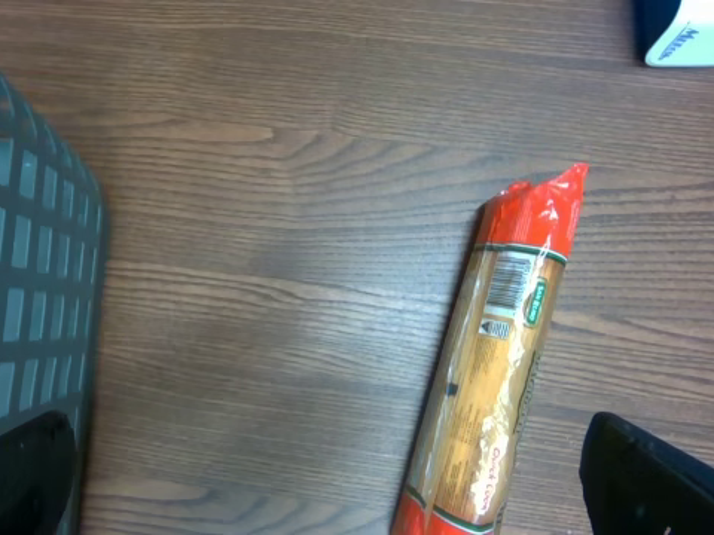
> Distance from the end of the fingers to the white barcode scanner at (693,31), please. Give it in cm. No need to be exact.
43 centimetres
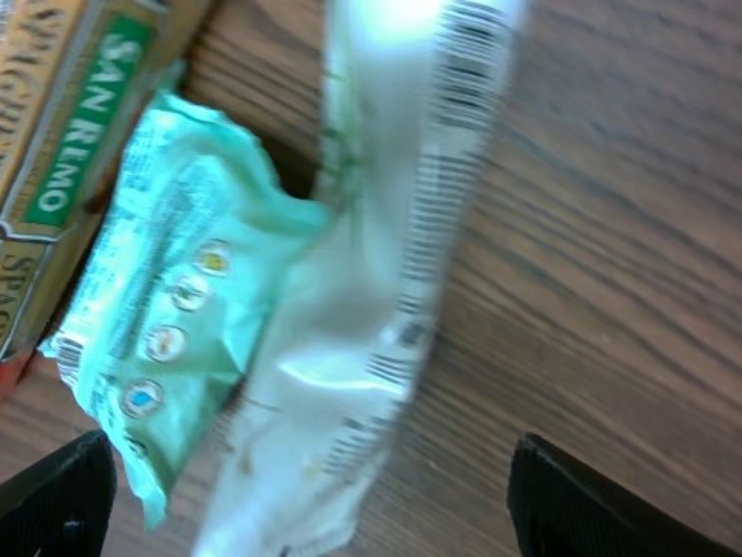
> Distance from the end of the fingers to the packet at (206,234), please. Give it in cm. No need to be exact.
8 centimetres
